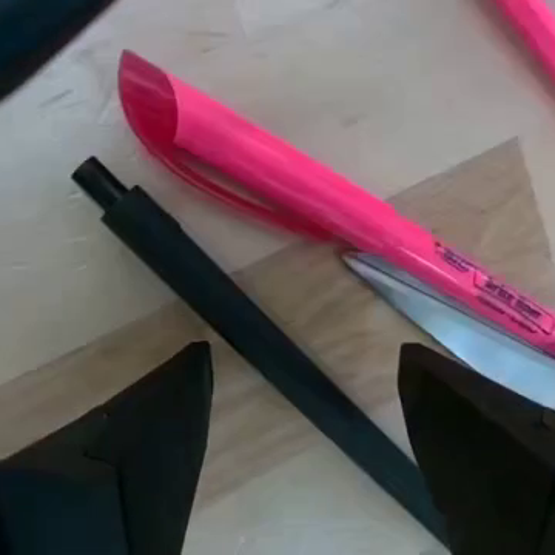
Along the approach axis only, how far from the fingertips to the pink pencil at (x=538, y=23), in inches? Approximately 1.2 in.
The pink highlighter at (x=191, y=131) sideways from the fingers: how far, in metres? 0.023 m left.
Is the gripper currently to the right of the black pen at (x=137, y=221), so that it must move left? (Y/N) Y.
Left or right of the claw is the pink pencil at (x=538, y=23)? Right.
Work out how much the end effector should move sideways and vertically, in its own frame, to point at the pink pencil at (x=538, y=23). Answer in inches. 2.1 in right / 2.8 in up.
